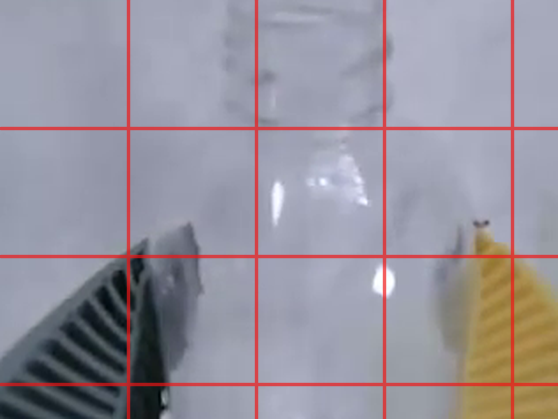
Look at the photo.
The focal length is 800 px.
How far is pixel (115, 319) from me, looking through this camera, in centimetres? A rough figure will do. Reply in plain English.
From the viewpoint of this photo, pixel (115, 319) is 11 cm away.

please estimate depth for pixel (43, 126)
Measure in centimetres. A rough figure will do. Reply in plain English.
Relative to the camera, pixel (43, 126) sits at a depth of 16 cm.

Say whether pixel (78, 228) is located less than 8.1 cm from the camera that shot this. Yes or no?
No

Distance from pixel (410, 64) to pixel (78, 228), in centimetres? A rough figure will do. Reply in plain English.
The actual distance between pixel (78, 228) and pixel (410, 64) is close to 8 cm.

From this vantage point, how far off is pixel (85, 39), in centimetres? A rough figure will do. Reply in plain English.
Along the camera's viewing axis, pixel (85, 39) is 16 cm out.

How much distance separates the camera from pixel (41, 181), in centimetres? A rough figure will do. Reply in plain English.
From the lens, pixel (41, 181) is about 17 cm away.

